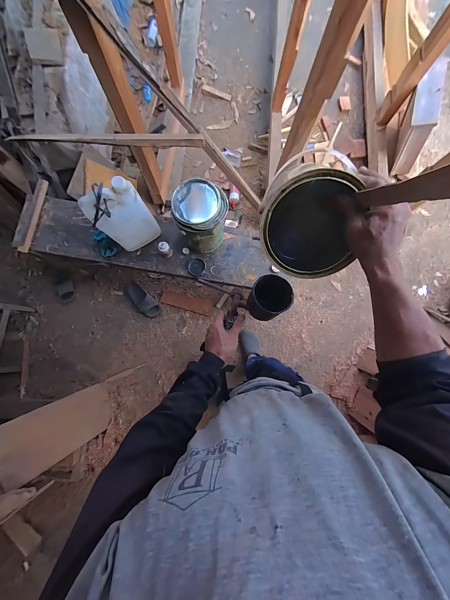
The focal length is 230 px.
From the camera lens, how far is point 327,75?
674 mm

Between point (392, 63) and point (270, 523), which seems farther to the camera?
point (392, 63)

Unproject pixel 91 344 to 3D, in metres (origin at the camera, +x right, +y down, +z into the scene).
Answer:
(-0.869, 0.288, 1.490)

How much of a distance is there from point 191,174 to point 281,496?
71.97 inches

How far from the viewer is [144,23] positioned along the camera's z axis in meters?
1.847

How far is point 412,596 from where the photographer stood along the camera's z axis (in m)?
0.135

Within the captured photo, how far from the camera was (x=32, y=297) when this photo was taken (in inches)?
61.35

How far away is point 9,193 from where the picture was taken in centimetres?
135.5

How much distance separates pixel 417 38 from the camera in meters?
1.656

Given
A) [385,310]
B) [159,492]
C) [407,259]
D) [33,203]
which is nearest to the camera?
[159,492]

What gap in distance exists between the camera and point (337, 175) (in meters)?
0.334

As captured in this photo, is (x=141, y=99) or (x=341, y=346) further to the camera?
(x=141, y=99)

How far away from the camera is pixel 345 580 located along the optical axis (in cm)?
14.1

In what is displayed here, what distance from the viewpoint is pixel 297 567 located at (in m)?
0.151

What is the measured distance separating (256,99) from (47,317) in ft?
7.273

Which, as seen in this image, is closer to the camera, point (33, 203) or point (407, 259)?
point (33, 203)

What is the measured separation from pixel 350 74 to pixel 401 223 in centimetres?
245.3

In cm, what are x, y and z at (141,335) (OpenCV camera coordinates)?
(-54.5, 23.4, 148.7)

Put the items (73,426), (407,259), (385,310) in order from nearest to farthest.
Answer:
(385,310) < (73,426) < (407,259)

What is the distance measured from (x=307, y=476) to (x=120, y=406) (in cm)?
154.0

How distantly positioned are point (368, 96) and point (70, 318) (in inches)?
107.34

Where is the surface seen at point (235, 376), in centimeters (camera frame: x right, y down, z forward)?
(6.9, 48.9, 146.7)

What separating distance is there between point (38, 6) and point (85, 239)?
1255 millimetres
